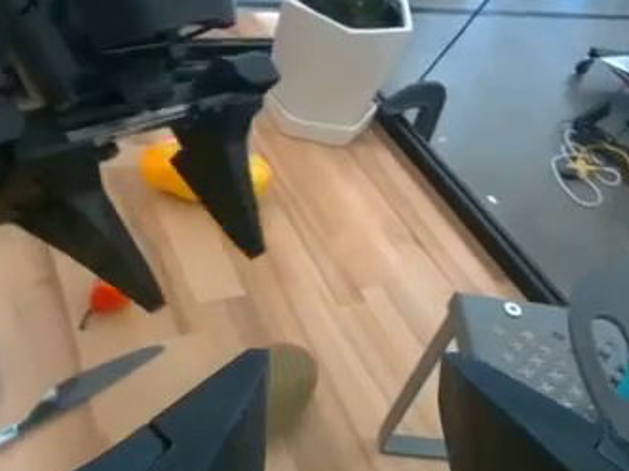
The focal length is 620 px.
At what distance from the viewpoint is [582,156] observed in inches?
100.11

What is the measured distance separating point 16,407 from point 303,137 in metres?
0.41

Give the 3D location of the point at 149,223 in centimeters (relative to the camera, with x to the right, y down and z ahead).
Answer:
(-14.3, -1.0, 53.2)

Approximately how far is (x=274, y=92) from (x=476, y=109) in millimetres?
2182

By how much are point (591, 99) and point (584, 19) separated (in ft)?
3.51

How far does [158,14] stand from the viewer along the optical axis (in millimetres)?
237

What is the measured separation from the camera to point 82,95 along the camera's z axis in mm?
268

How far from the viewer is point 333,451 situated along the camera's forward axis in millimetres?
412

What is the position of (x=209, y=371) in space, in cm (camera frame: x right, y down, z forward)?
(-7.5, 9.8, 43.7)

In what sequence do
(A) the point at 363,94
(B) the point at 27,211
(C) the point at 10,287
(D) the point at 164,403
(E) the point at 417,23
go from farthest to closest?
(E) the point at 417,23, (A) the point at 363,94, (C) the point at 10,287, (D) the point at 164,403, (B) the point at 27,211

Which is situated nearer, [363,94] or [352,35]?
[352,35]

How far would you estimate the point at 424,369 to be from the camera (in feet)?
1.18

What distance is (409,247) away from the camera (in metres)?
0.59

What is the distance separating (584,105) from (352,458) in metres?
2.93

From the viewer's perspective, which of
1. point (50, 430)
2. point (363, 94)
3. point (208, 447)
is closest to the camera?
point (208, 447)

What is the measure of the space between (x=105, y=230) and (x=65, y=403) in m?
0.19

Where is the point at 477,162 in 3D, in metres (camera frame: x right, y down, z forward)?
(0.625, -0.276, 2.381)

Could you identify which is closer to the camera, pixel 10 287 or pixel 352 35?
pixel 10 287

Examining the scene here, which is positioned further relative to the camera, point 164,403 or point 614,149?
point 614,149

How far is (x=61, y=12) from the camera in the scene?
0.26 meters

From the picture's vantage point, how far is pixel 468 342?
0.999ft

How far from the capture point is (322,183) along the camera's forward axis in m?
0.63

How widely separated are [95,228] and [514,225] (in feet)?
6.65
